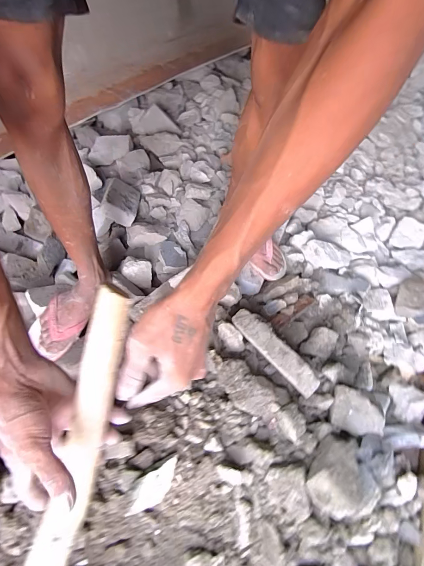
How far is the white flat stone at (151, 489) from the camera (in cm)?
52.6
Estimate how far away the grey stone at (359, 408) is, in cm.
63.4
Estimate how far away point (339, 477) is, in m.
0.54
